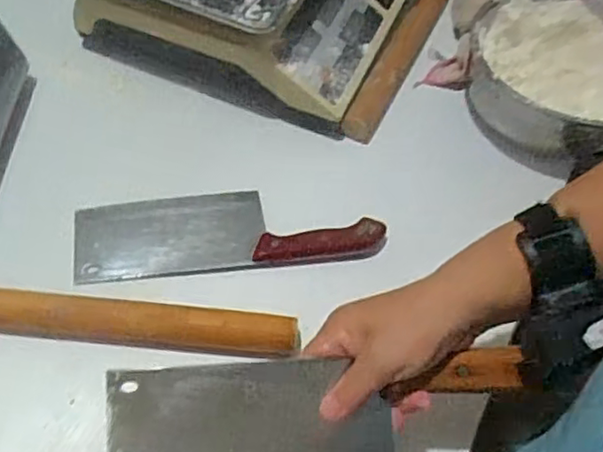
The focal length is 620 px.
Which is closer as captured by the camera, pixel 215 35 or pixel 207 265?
pixel 207 265

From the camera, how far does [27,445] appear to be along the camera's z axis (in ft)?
1.460

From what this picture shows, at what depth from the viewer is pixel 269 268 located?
0.563 meters

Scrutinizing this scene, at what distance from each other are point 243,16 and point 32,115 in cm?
25.3

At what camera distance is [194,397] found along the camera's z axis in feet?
1.332

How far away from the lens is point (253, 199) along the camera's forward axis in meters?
0.602

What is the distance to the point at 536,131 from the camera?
655 mm

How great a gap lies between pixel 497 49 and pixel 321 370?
0.473 m

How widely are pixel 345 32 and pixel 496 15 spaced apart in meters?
0.164

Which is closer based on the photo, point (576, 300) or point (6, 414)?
point (576, 300)

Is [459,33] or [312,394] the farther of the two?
[459,33]

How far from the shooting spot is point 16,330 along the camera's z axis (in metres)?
0.486

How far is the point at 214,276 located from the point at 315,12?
315mm

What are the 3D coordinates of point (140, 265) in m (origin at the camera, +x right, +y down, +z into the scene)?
(-0.145, 0.036, 0.544)

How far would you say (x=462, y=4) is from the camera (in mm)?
795

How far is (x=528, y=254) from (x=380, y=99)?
32.9 cm

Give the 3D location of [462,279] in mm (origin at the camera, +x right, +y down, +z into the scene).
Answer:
(100, 34, 405)

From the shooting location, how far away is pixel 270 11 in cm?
61.2

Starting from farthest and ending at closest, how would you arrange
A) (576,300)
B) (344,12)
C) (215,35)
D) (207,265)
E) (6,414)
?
1. (344,12)
2. (215,35)
3. (207,265)
4. (6,414)
5. (576,300)

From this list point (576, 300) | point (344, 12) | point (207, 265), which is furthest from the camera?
point (344, 12)

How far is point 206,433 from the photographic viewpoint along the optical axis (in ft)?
1.326

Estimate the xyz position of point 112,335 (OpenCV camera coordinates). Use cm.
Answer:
(-15.7, 9.1, 49.5)
